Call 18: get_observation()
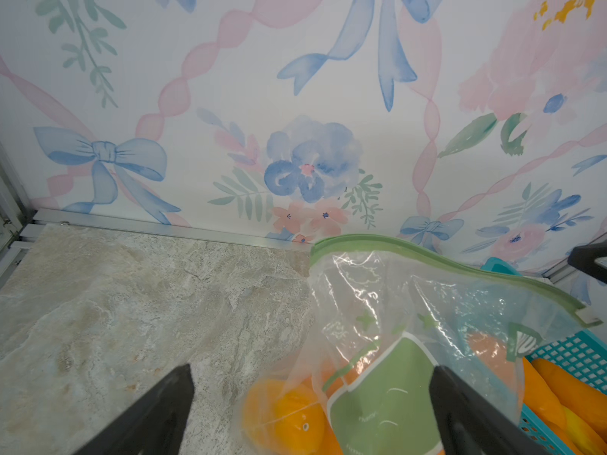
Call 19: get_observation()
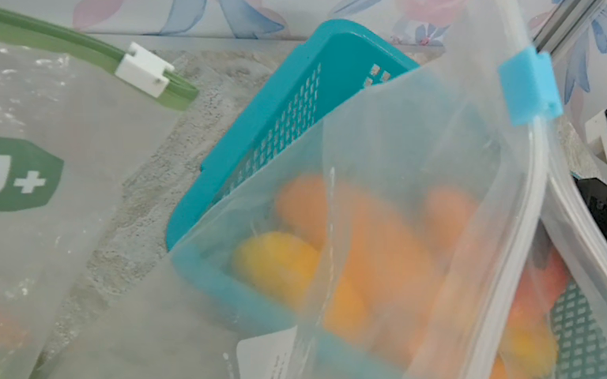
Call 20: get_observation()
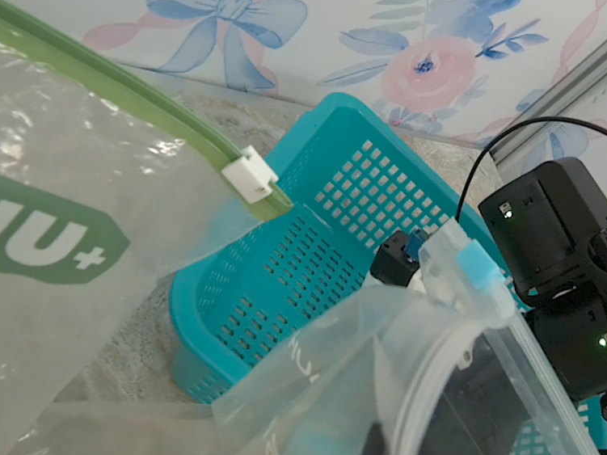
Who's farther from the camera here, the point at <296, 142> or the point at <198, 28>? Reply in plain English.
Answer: The point at <198, 28>, by depth.
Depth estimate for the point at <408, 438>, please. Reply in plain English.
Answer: It's roughly 8.9 cm from the lens.
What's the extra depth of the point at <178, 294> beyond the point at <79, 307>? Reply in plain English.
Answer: 11.5 cm, approximately.
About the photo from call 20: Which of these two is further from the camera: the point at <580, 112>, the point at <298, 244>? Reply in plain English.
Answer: the point at <580, 112>
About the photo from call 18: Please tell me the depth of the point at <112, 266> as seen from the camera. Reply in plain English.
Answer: Maybe 34.9 cm.
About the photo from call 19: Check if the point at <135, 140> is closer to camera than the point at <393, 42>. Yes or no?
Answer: yes
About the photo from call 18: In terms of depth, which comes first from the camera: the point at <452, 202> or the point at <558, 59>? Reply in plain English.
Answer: Going with the point at <558, 59>.
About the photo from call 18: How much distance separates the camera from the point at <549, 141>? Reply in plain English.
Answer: 41.5 cm or so.
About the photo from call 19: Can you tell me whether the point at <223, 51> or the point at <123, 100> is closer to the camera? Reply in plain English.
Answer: Going with the point at <123, 100>.
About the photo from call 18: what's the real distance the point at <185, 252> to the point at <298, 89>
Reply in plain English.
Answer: My estimate is 27.2 cm.
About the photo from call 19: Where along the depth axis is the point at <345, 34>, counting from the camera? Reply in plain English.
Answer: About 45.4 cm from the camera.
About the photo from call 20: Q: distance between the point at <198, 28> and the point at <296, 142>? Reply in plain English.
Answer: Estimated: 17.2 cm.
